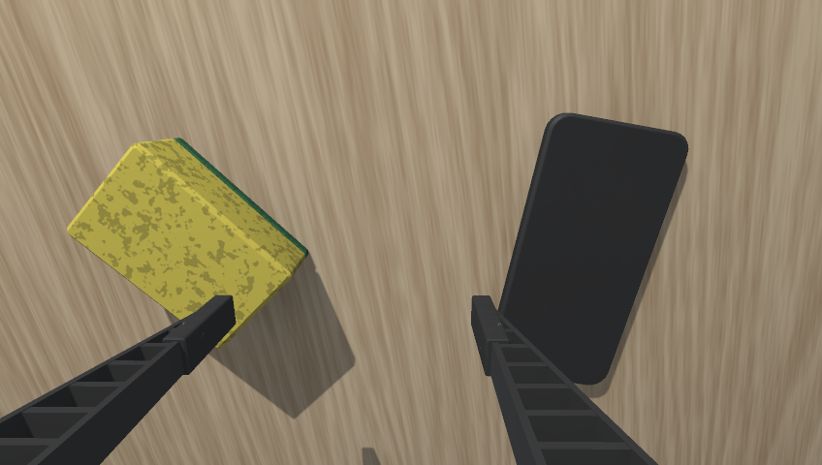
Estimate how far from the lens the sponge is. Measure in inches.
I'd say 7.4 inches.
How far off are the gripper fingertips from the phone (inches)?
Looks like 5.2 inches.
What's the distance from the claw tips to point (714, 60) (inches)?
About 8.3 inches.
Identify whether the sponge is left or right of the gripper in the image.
That's left.
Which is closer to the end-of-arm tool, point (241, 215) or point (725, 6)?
Point (241, 215) is nearest.
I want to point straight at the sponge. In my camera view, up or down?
Go up.
